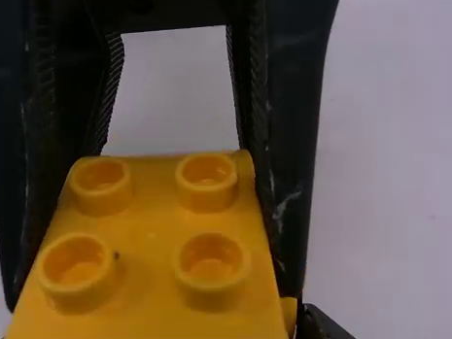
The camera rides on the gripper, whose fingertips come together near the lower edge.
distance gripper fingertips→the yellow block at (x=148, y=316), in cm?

Approximately 5.0 cm.

